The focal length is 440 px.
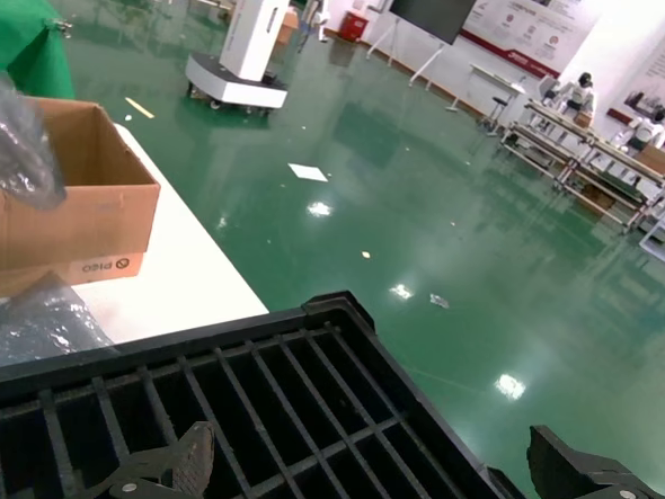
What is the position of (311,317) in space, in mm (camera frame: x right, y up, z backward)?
(-25, -83, -547)

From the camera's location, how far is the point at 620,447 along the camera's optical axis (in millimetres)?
2035

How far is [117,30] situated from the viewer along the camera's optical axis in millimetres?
3808

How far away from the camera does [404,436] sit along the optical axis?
488 mm

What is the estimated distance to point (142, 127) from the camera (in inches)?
102.60

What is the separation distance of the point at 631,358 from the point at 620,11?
5054 mm

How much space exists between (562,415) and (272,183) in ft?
6.549

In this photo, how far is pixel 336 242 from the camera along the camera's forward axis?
2.461 m

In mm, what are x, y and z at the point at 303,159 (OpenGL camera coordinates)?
(-206, 651, -3193)

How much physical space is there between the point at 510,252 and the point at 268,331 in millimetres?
3197

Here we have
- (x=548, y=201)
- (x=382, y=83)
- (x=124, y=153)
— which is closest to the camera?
(x=124, y=153)

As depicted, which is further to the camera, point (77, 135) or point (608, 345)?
point (608, 345)

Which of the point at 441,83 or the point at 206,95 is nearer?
the point at 206,95

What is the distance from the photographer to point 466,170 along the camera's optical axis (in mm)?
4661

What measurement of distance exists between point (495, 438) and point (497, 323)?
0.833 m

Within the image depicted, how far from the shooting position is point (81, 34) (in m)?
3.407

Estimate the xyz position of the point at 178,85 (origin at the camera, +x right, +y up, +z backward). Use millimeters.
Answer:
(-1168, 1252, -3360)

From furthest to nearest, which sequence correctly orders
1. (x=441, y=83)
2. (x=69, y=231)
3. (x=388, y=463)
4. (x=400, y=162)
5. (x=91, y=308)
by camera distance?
(x=441, y=83) → (x=400, y=162) → (x=91, y=308) → (x=69, y=231) → (x=388, y=463)

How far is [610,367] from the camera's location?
2.605 m

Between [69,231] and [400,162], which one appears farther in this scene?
[400,162]

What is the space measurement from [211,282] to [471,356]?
1702mm

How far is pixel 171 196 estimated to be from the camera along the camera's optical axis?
35.21 inches

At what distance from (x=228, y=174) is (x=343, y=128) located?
1813 mm
